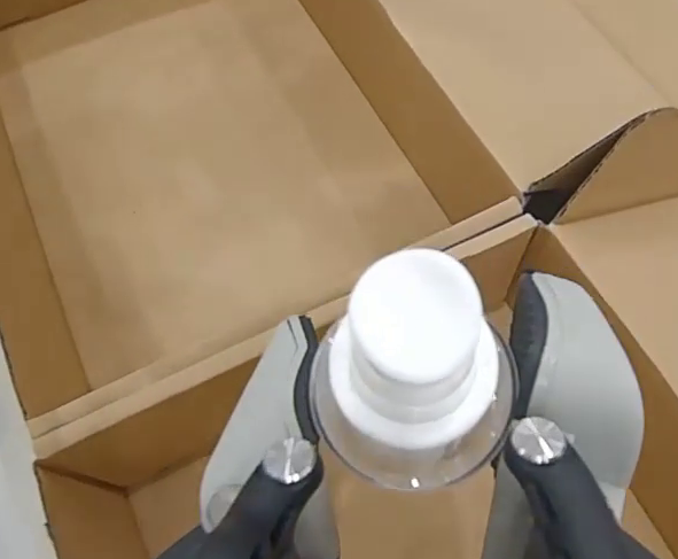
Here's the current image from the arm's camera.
The z-distance from the camera to point (344, 226) is 313 millimeters.
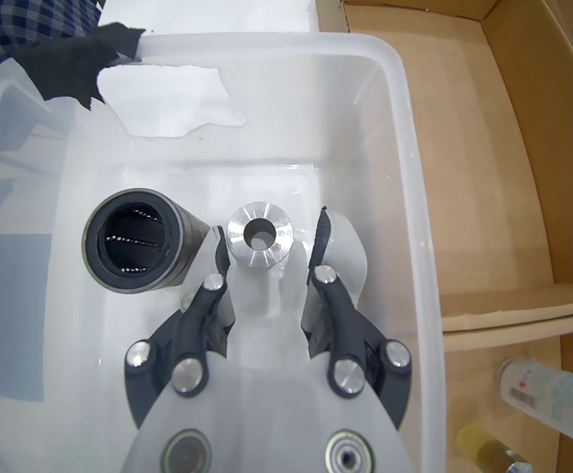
The z-distance from the camera to point (295, 356) is 161 millimeters.
